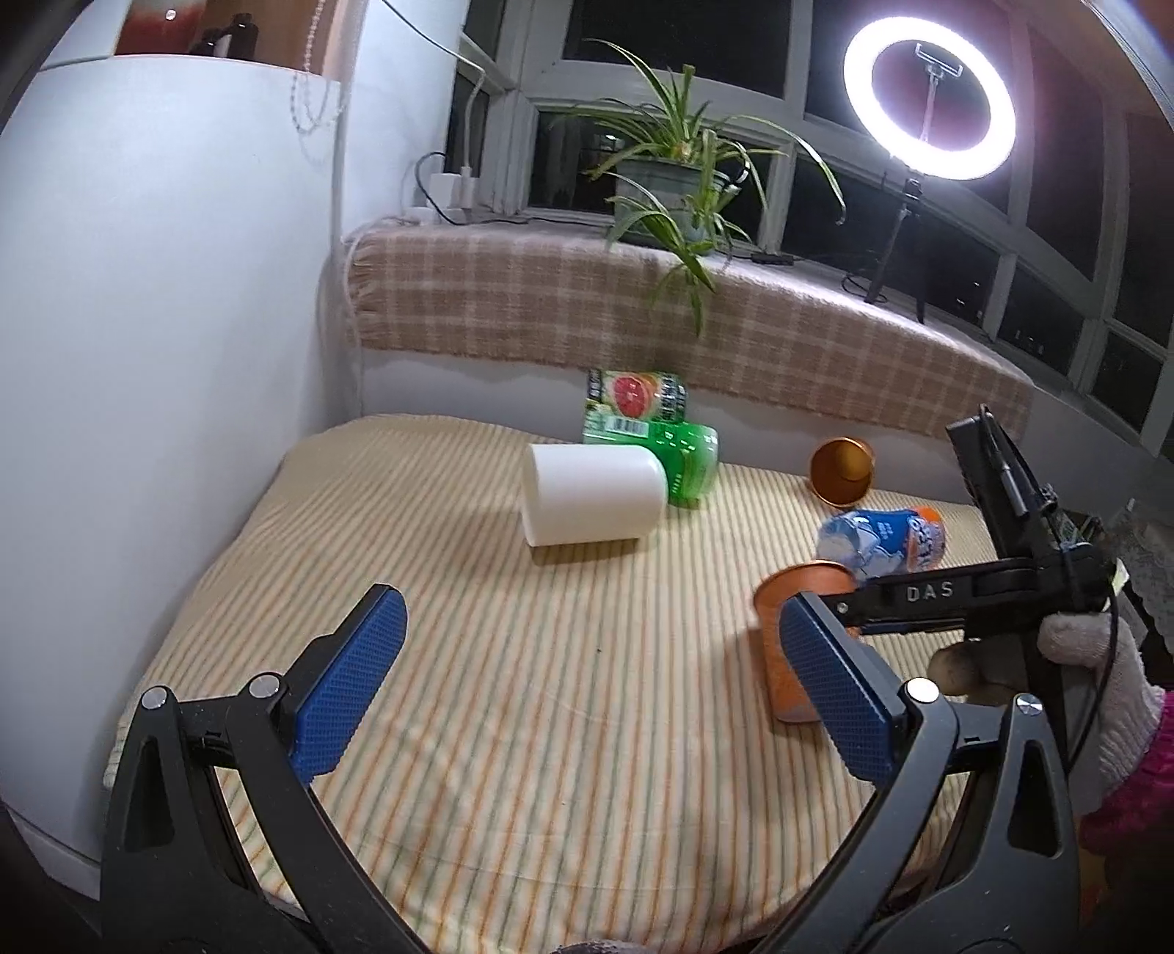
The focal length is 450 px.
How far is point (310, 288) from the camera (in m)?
0.40
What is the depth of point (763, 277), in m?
0.42
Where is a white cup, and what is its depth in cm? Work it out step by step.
Pixel: (580, 492)
Endpoints: (593, 445), (593, 541)
Span in pixels = 541 - 445 = 96 px
Real span ≈ 6.8 cm
Distance = focal length · real span / span in pixels = 450 · 6.8 / 96 = 31.9 cm
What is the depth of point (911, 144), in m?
0.37
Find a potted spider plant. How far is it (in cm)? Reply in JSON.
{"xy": [654, 166], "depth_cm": 45.7}
